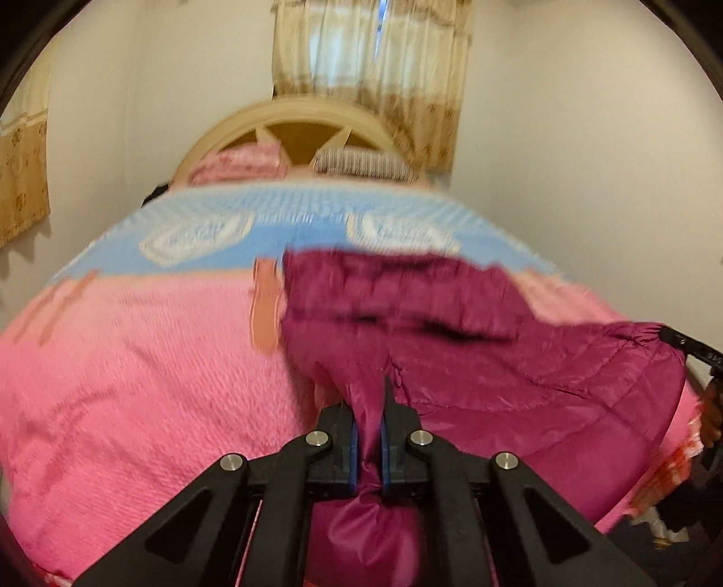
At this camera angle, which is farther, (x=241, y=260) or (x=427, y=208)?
(x=427, y=208)

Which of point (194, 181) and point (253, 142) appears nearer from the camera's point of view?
point (194, 181)

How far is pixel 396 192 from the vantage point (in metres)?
1.271

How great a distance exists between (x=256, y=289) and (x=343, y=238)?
28.9 cm

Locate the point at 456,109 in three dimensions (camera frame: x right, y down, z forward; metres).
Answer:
(0.676, -1.461, 1.557)

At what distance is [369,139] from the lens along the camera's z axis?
161.9 cm

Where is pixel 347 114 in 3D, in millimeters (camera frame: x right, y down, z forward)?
(-103, -1283, 1496)

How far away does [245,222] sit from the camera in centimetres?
69.3

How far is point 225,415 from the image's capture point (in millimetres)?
238

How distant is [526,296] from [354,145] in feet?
5.206

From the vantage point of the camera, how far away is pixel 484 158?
72.41 inches

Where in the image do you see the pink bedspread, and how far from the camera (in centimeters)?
[136,384], 23.4 centimeters

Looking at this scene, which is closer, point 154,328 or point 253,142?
point 154,328

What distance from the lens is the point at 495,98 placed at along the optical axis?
152.8 cm

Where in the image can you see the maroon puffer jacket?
(520, 375)

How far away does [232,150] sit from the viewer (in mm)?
1294

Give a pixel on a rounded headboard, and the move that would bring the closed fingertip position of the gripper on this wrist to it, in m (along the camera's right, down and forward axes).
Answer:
(289, 122), offset (-0.472, -1.247, 1.321)

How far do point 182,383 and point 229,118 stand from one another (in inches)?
72.45

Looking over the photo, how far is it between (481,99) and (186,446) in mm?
2448

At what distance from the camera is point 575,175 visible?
1143 millimetres

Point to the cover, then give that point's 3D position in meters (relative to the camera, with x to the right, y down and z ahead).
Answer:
(294, 217), at (-0.199, -0.270, 0.757)
